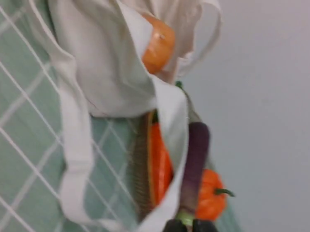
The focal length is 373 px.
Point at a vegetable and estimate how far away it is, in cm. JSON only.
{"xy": [159, 43], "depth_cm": 35.1}
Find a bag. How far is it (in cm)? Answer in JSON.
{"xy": [103, 69], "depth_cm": 31.9}
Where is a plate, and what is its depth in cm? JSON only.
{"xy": [140, 165], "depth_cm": 42.8}
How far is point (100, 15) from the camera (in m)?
0.29
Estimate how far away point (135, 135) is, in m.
0.44
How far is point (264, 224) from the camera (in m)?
0.79
